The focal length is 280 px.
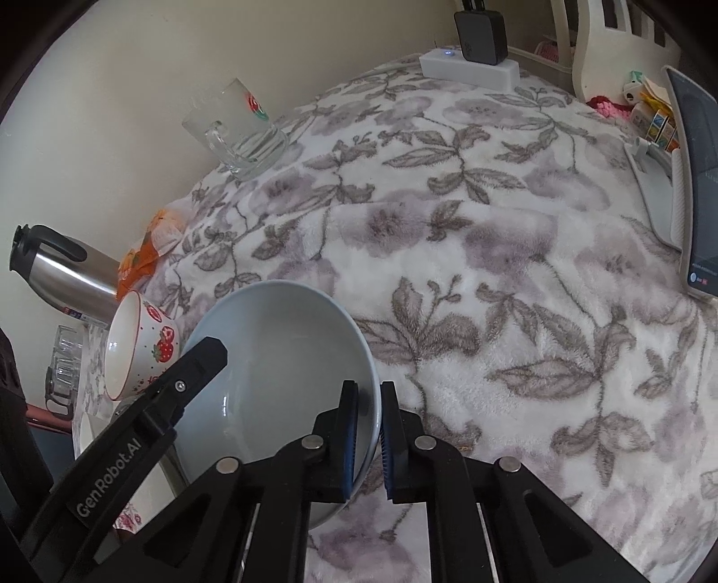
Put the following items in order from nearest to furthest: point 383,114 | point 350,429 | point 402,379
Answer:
point 350,429 → point 402,379 → point 383,114

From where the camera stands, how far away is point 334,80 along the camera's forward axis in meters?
0.319

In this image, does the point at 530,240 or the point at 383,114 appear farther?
the point at 383,114

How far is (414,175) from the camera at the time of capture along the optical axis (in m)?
0.191

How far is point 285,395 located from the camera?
139 millimetres

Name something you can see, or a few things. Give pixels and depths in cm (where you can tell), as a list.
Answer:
- white strawberry-print bowl [139, 345]: 17.9 cm
- pale blue bowl [287, 341]: 13.7 cm
- glass mug [238, 130]

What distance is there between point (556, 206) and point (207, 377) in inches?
9.20

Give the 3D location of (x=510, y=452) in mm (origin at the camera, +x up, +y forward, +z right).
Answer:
(-70, 115, 75)

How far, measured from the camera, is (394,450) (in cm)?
7.5

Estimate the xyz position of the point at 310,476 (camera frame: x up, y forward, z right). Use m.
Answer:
(-0.044, 0.066, -0.015)

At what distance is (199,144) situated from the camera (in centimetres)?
33.4

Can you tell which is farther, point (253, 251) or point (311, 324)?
point (253, 251)

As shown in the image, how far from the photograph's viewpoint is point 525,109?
0.176 metres

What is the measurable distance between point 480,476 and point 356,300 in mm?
129

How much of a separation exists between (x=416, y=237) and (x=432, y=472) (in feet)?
0.468

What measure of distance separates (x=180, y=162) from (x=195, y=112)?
0.628ft

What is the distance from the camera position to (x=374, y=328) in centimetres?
16.6

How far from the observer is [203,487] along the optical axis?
0.176ft
